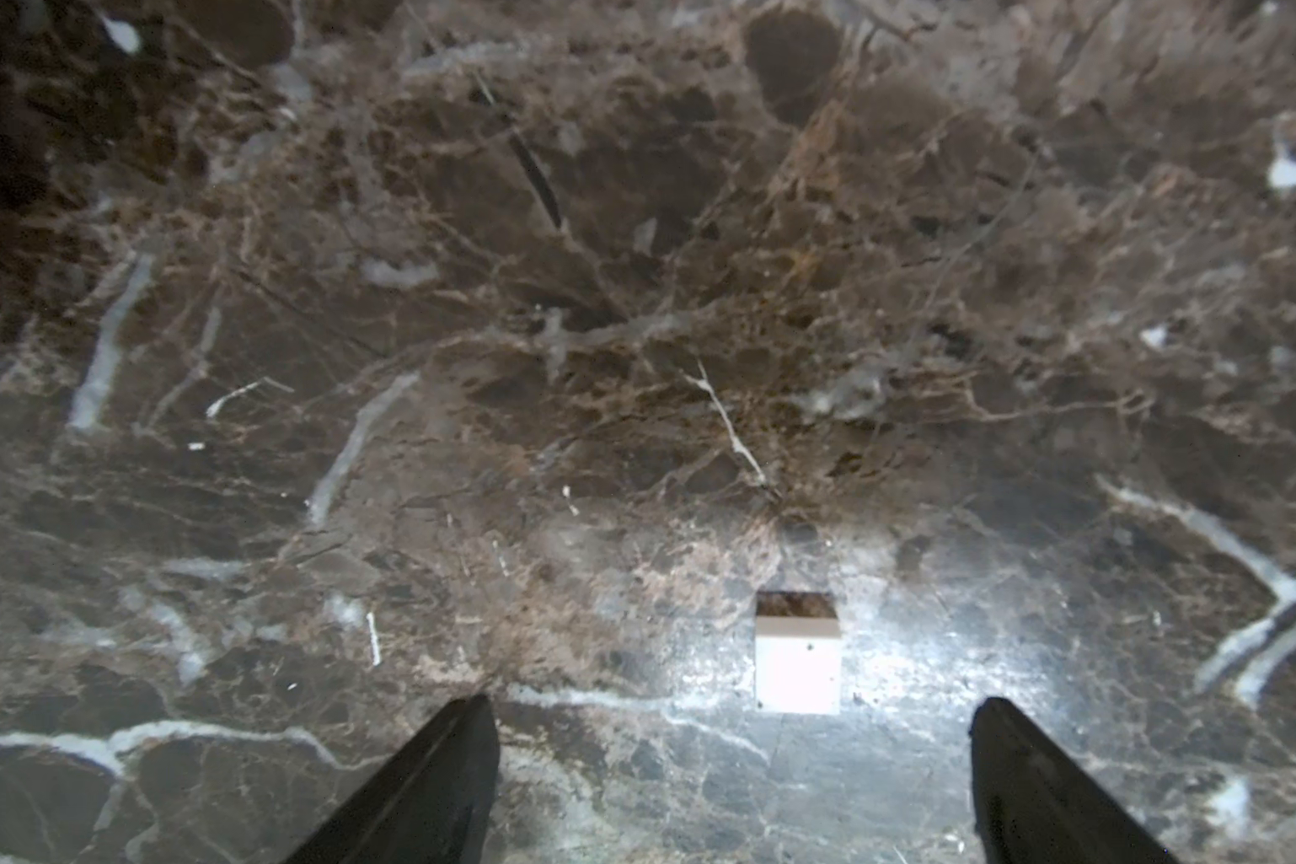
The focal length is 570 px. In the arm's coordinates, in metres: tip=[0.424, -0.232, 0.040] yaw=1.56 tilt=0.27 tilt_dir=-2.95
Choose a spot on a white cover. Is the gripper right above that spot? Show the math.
White cover: at (797, 661)
Spot straight below the gripper: (734, 633)
Gap right in the image ≈ 0.013 m
Gap up in the image ≈ -0.001 m
Image right, in the arm's axes = (cos(yaw), sin(yaw)) = (cos(1.56), sin(1.56)) = (0.011, 1.000)
Image up, in the arm's axes = (-sin(yaw), cos(yaw)) = (-1.000, 0.011)
Move = gap right × image right + gap up × image up = 0.013 × (0.011, 1.000) + (-0.001) × (-1.000, 0.011) = (0.001, 0.013) m
Target = tip + move = (0.424, -0.232) + (0.001, 0.013) = (0.425, -0.219) m
Length of the move = √(0.001² + 0.013²) = 0.013 m
Lined up (within 0.02 m)? 0.013 < 0.02, so yes
